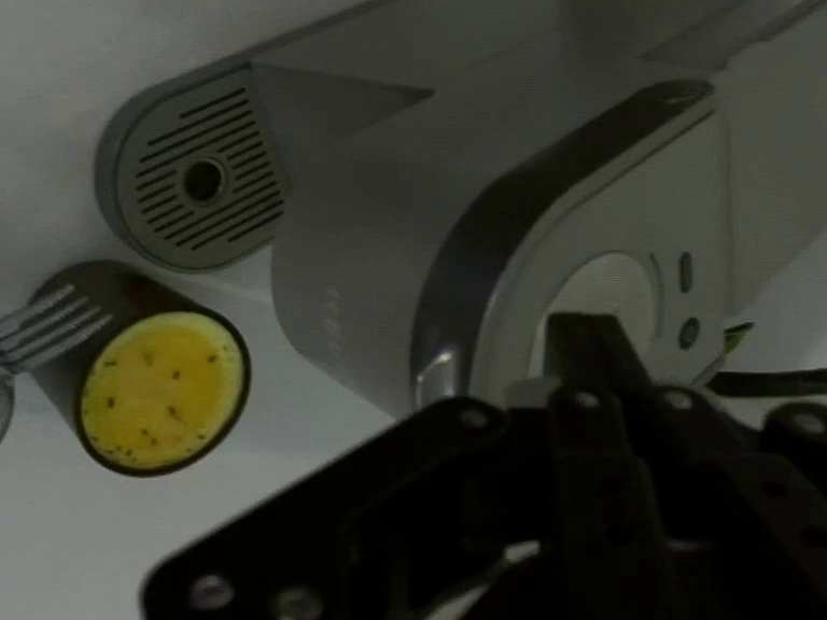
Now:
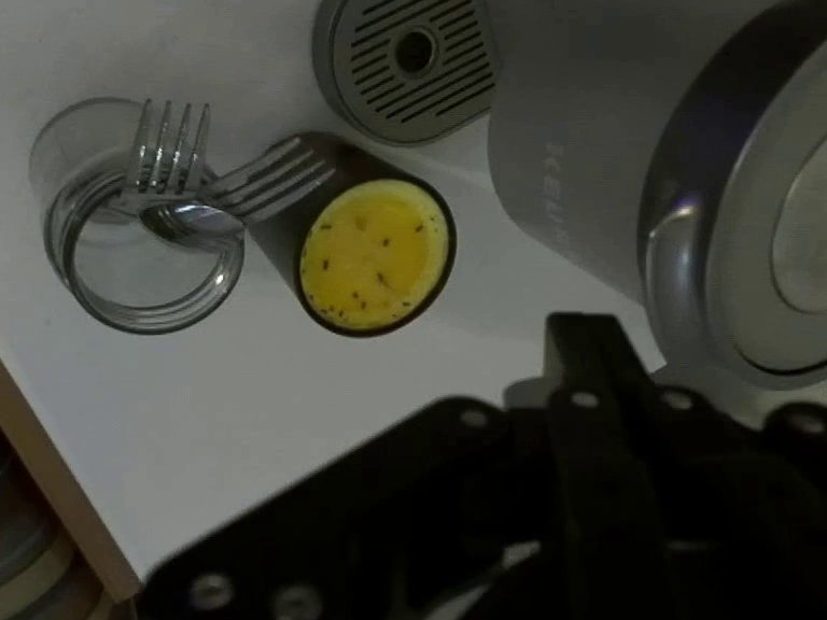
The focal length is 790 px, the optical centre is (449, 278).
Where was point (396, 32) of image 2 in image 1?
[184, 163]
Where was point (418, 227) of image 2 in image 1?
[210, 357]
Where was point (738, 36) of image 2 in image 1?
[484, 197]
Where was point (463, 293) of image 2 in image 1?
[264, 416]
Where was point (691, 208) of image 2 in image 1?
[450, 354]
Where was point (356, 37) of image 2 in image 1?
[142, 168]
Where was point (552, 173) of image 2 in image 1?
[332, 315]
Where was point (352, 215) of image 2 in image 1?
[139, 350]
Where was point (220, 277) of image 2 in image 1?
out of view
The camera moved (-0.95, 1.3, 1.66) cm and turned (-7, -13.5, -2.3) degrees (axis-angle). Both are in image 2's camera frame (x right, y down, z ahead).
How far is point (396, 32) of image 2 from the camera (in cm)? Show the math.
Same point in image 1: (184, 163)
Lens distortion: small
Corrected for the turn = (184, 163) rotated by (7, 13.5, 2.3) degrees = (382, 63)
Shift in y = 63 − 32 = 31 px
Pixels from centre = 63 − 278 = -215 px
Depth = (focal length × move down − pixels from centre × move ahead) / shift = (790 × 1.3 − (-215) × 1.66) / 31 = (1027 − (-356.9)) / 31 = 1383.9 / 31 = 44.6 cm
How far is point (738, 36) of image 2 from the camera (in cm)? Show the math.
Same point in image 1: (484, 197)
Lens distortion: small
Corrected for the turn = (484, 197) rotated by (7, 13.5, 2.3) degrees = (685, 97)
Shift in y = 97 − 36 = 61 px
Pixels from centre = 97 − 278 = -181 px
Depth = (focal length × move down − pixels from centre × move ahead) / shift = (790 × 1.3 − (-181) × 1.66) / 61 = (1027 − (-300.46)) / 61 = 1327.46 / 61 = 21.8 cm
